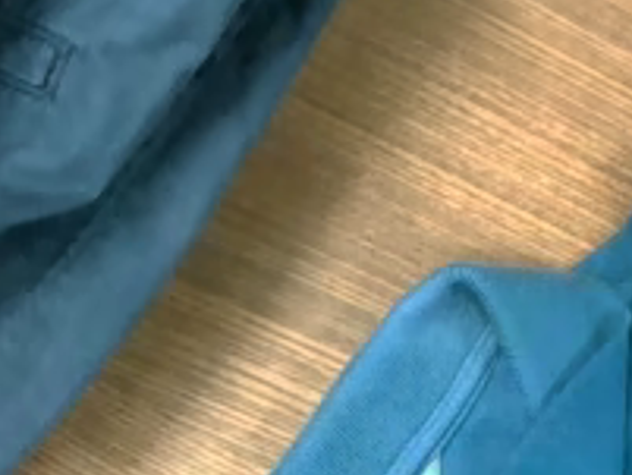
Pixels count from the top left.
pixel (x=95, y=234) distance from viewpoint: 24.5 cm
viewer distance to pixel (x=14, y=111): 23.5 cm
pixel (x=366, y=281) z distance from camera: 31.9 cm
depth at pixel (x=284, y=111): 33.0 cm
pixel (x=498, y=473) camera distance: 29.7 cm
